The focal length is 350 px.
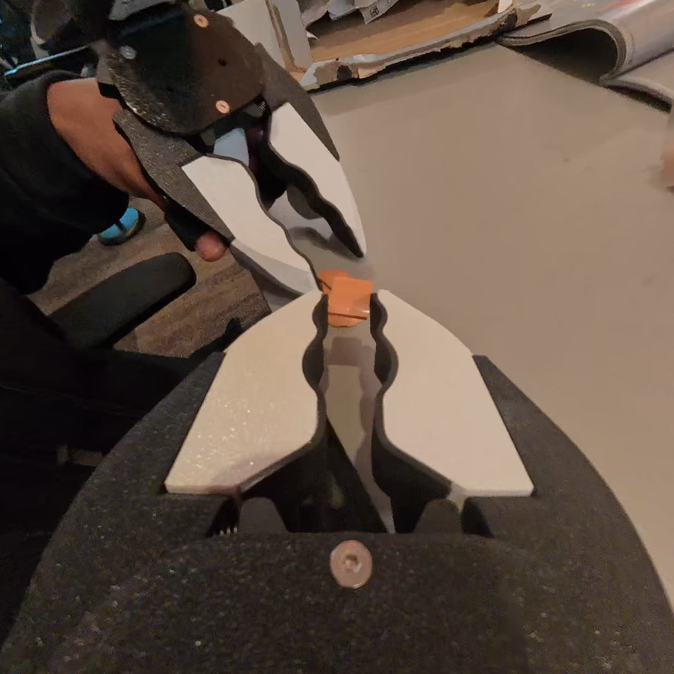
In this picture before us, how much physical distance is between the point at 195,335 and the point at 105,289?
91.8 cm

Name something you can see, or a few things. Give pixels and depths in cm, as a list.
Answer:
- booklet (634, 23): 23.1 cm

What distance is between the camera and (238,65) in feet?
0.571

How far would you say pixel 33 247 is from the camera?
263 mm

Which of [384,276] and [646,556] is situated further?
[384,276]

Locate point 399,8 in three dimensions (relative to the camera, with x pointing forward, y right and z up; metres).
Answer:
(0.411, 0.078, 0.408)

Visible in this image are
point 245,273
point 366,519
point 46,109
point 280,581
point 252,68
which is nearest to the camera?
point 280,581

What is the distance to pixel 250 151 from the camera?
206 millimetres

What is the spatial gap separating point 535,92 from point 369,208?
0.590 ft

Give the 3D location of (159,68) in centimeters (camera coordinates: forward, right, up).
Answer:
(16.0, -8.2, 12.6)

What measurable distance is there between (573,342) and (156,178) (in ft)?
0.696

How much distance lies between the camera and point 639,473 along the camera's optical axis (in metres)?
0.136

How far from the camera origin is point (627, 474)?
13.6 centimetres

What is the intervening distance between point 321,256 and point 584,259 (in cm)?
15.4

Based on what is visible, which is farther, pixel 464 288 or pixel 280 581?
pixel 464 288

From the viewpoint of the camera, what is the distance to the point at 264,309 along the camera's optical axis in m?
1.304

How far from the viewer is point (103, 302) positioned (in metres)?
0.426

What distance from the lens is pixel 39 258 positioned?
27.9cm
